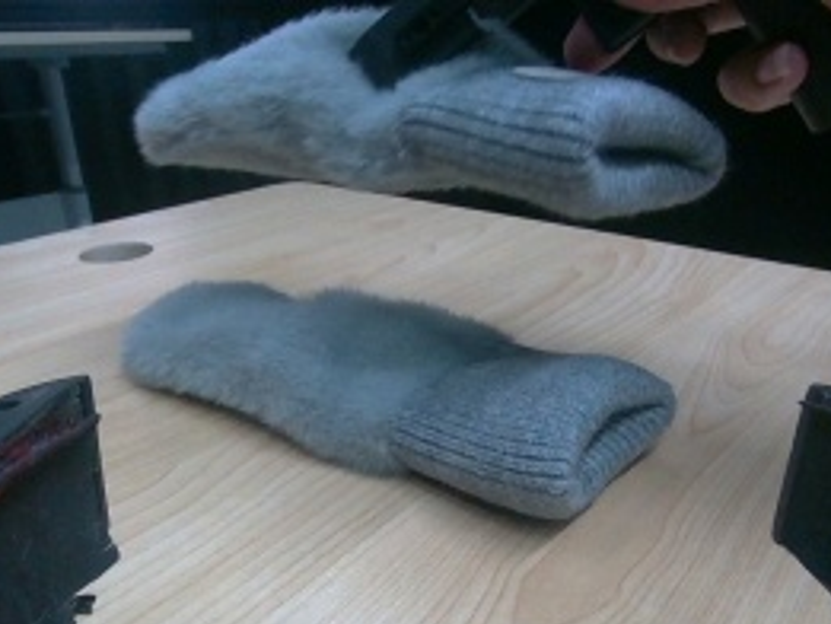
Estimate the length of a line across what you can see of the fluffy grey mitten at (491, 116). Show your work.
Physical size ≈ 19.5 cm
Edge pixels: (178, 76), (725, 146)
Size in pixels = √((725 − 178)² + (146 − 76)²) = 551 px
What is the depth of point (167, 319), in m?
0.30
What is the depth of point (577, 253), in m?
0.46
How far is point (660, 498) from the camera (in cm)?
22.0
